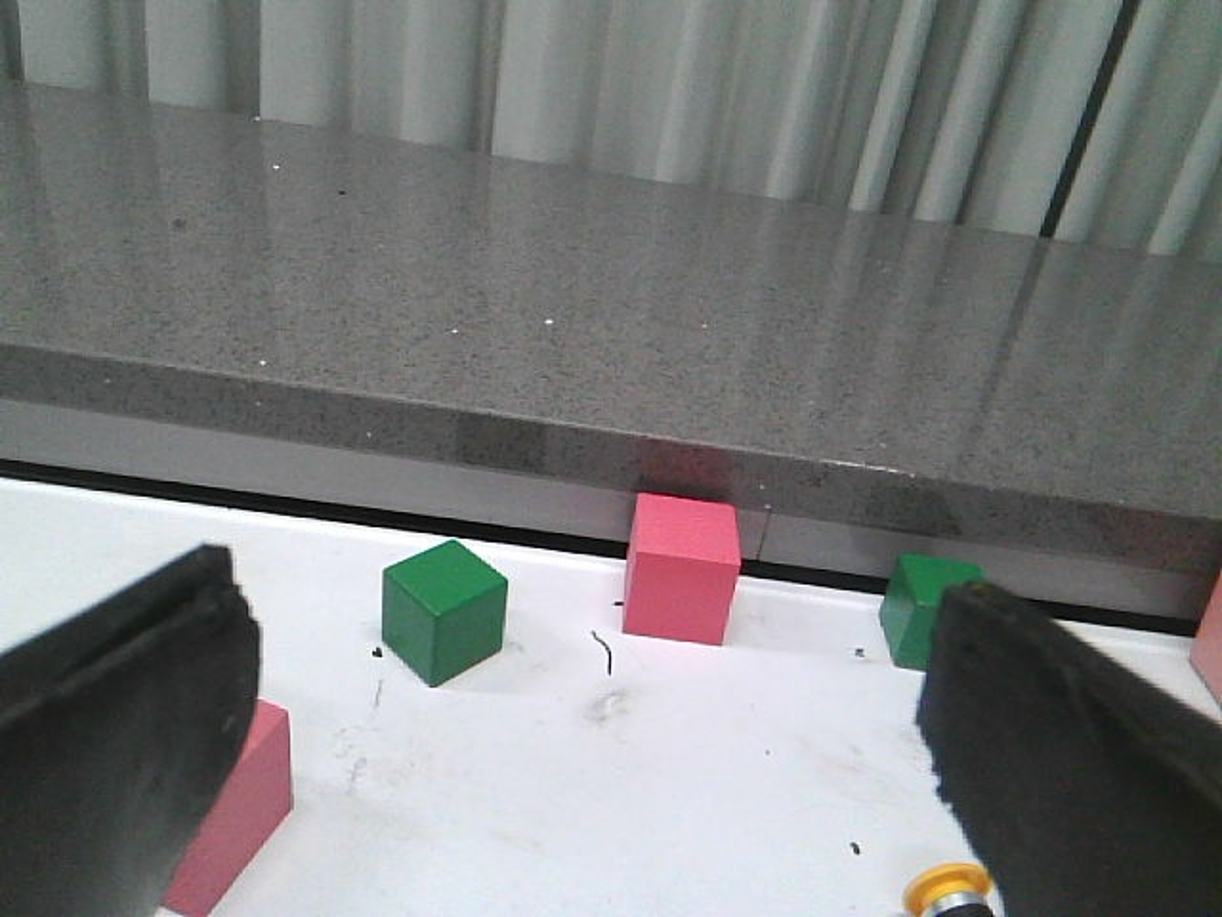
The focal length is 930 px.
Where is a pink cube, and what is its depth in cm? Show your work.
Pixel: (684, 549)
Endpoints: (673, 639), (692, 501)
Apparent span = sqrt((692 - 673)^2 + (639 - 501)^2) = 139 px
Real span: about 8.2 cm
Depth = focal length * real span / apparent span = 930 * 8.2 / 139 = 54.9 cm
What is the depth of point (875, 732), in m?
0.50
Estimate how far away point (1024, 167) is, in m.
1.11
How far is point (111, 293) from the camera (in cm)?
63.9
